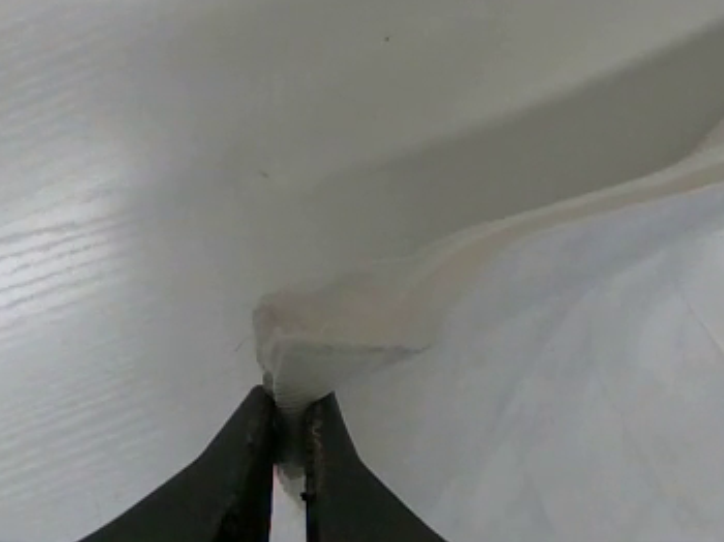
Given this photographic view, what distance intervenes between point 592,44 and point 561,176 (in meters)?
0.050

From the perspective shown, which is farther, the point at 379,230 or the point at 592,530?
the point at 592,530

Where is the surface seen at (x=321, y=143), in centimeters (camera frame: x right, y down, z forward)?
(-1.5, -4.5, 29.1)

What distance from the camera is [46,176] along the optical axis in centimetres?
27.2

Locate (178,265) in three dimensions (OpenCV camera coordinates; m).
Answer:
(-0.065, -0.002, 0.286)

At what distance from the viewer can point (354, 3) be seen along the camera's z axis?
28.8 centimetres

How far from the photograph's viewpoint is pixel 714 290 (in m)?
0.349

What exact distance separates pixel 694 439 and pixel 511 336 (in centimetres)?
9.6

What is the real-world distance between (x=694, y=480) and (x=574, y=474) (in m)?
0.054

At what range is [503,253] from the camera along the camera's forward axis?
313 mm

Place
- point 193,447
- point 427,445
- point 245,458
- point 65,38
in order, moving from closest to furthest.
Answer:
1. point 245,458
2. point 65,38
3. point 193,447
4. point 427,445

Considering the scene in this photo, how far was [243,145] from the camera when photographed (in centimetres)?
28.6

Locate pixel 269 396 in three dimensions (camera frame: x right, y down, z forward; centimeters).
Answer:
(-1.6, 2.1, 13.7)

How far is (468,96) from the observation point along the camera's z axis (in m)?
0.301

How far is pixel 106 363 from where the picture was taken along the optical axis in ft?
0.932

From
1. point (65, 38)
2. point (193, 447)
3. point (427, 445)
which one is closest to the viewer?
point (65, 38)

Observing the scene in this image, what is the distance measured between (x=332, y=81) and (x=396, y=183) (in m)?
0.043

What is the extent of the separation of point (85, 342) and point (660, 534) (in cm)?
25.7

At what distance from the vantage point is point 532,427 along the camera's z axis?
1.125 ft

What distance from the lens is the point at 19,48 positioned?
26.6cm

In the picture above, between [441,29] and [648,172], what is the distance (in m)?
0.095

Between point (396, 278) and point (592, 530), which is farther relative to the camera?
point (592, 530)

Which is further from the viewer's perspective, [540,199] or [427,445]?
[427,445]
